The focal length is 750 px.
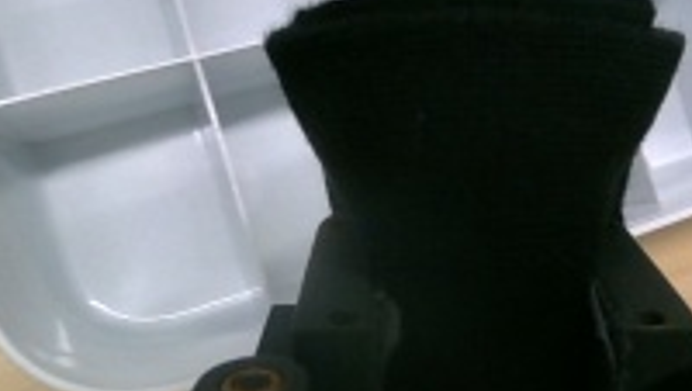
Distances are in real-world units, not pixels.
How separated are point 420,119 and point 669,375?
3.7 cm

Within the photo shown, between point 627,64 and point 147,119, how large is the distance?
0.195m

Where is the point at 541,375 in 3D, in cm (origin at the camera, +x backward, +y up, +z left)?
(-8.5, -2.1, -2.3)

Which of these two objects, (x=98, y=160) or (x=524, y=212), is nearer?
(x=524, y=212)

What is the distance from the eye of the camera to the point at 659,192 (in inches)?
9.57

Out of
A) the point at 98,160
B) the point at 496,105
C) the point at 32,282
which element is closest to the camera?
the point at 496,105

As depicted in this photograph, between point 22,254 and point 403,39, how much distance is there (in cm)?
16.8

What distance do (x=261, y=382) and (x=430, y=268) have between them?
0.023m

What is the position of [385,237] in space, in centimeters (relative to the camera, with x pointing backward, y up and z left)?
(-8.7, -0.5, -0.5)

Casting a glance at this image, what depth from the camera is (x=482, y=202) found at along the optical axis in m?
0.082

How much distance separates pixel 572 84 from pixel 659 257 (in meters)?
0.238

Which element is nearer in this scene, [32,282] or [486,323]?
[486,323]

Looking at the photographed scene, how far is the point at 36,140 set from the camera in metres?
0.236

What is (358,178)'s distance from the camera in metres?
0.087

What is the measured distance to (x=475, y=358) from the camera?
85 millimetres

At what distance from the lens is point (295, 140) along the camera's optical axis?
25.8 cm

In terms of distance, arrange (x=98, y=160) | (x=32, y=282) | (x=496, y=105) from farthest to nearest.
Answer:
(x=98, y=160) > (x=32, y=282) > (x=496, y=105)

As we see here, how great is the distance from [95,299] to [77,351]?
4.1cm

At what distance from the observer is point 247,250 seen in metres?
0.251

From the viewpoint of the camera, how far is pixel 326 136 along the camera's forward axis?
87mm

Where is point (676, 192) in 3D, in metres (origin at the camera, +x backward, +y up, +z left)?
(-0.234, 0.001, -0.106)

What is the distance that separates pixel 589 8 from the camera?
0.251 feet
